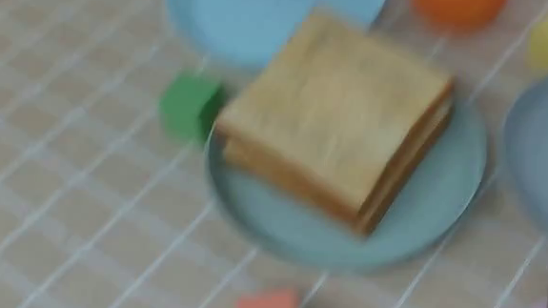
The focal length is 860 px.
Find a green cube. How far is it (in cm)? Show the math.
Pixel: (194, 94)
Opposite edges: (174, 136), (204, 76)
Size in pixels = sqrt((204 - 174)**2 + (136 - 76)**2) = 67 px
True size ~ 4.8 cm
Distance = focal length * true size / size in pixels = 860 * 4.8 / 67 = 61.6 cm
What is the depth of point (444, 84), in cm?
56.8
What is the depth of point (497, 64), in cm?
64.8
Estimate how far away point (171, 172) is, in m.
0.609
